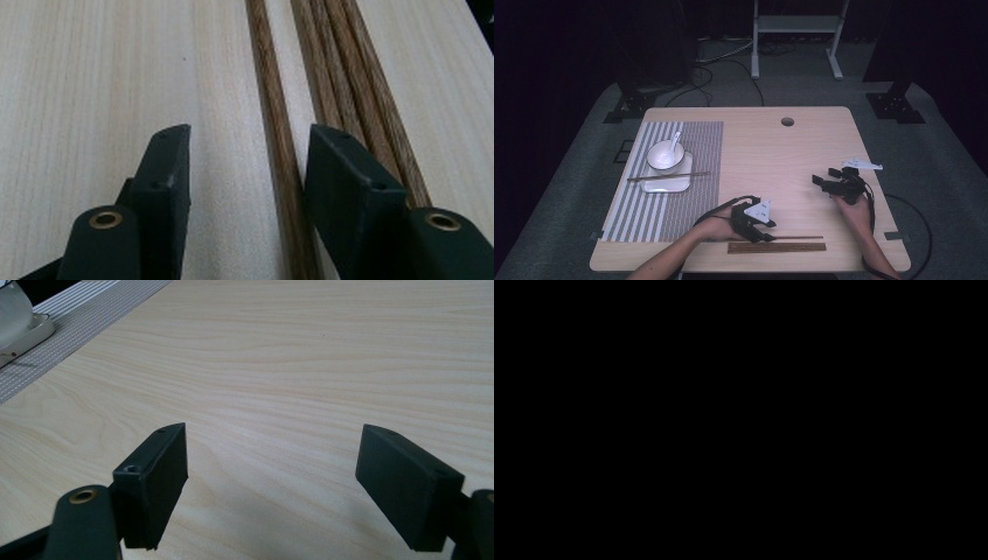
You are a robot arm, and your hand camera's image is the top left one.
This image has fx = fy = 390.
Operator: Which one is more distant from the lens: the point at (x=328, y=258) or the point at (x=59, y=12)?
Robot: point at (x=59, y=12)
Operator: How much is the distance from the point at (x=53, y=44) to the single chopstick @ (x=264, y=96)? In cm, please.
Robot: 7.6
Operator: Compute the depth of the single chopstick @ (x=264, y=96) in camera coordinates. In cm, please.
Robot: 12.7
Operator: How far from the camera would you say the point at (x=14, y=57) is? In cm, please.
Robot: 12.6
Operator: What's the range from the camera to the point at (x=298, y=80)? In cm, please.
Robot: 13.0
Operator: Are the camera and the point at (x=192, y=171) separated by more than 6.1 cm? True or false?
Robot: true
